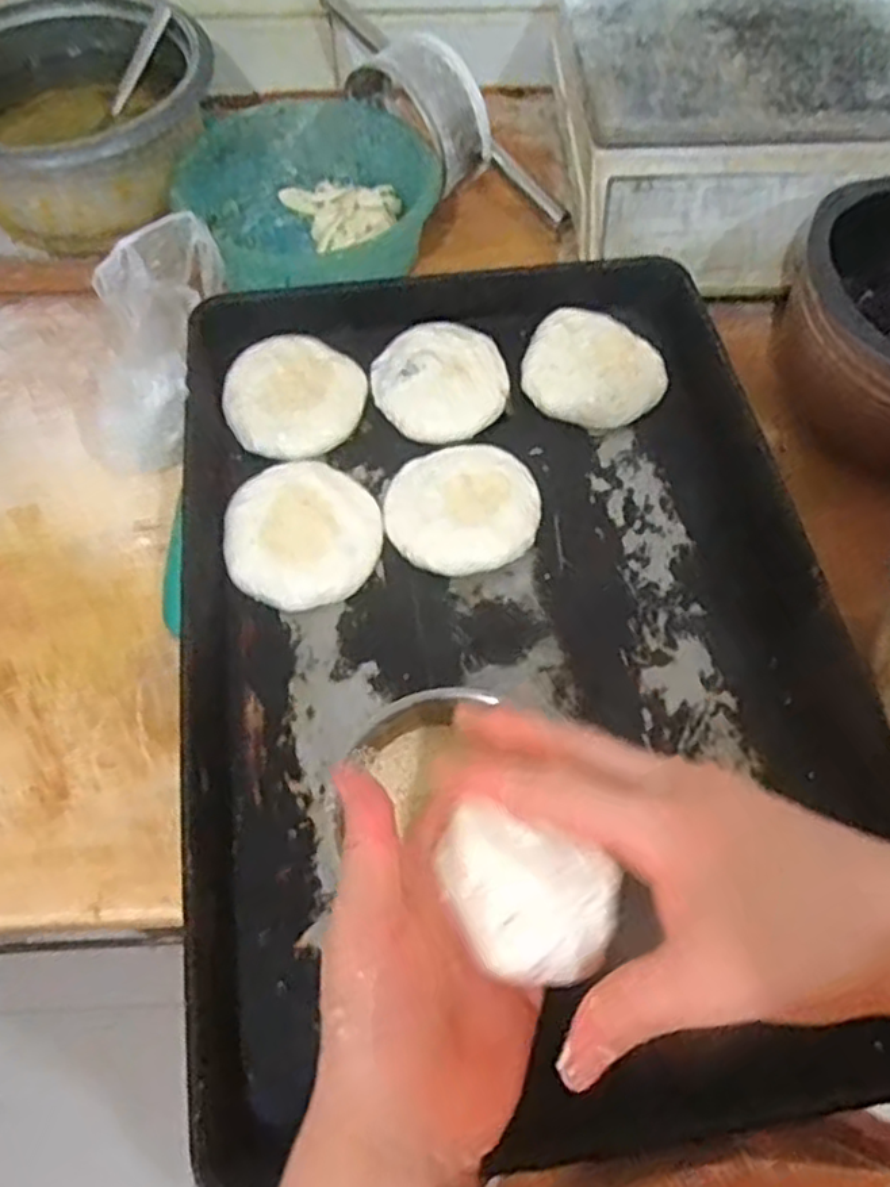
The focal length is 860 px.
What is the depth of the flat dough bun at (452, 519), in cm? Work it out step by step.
Opposite edges: (382, 510), (541, 510)
Actual size ≈ 12.0 cm
Apparent size = 541 - 382 = 159 px
Depth = focal length * actual size / apparent size = 860 * 12.0 / 159 = 64.9 cm
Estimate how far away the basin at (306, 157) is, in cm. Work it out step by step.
Opposite edges: (170, 194), (441, 194)
Actual size ≈ 25.1 cm
Apparent size = 441 - 170 = 271 px
Depth = focal length * actual size / apparent size = 860 * 25.1 / 271 = 79.7 cm
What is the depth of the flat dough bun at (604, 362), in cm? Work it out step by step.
Opposite edges: (521, 371), (667, 371)
Actual size ≈ 12.1 cm
Apparent size = 667 - 521 = 146 px
Depth = focal length * actual size / apparent size = 860 * 12.1 / 146 = 71.3 cm
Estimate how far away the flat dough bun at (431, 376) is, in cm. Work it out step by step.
Opposite edges: (370, 385), (510, 385)
Actual size ≈ 11.5 cm
Apparent size = 510 - 370 = 140 px
Depth = focal length * actual size / apparent size = 860 * 11.5 / 140 = 70.6 cm
